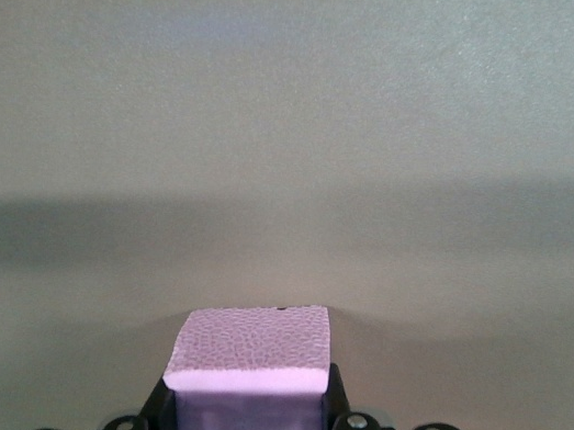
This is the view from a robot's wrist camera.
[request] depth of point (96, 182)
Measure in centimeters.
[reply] 17.9
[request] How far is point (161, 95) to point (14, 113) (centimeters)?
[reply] 6.3
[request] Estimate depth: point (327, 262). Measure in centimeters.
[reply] 18.4
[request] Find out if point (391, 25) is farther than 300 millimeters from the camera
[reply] nope
